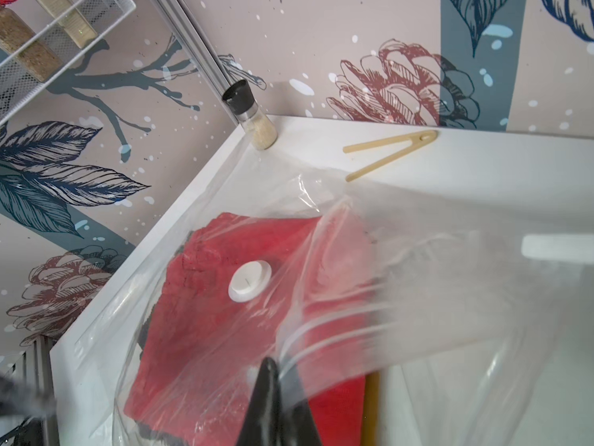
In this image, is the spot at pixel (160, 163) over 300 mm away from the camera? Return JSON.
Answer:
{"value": true}
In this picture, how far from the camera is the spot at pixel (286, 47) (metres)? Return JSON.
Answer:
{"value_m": 0.530}
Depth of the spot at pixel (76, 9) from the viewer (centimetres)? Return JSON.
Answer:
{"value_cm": 41.2}
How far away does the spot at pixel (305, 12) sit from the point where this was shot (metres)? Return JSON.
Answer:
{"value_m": 0.454}
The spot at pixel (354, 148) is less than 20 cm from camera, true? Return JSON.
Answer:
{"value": false}
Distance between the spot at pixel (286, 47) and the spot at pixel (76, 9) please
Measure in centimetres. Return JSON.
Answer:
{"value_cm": 37.0}
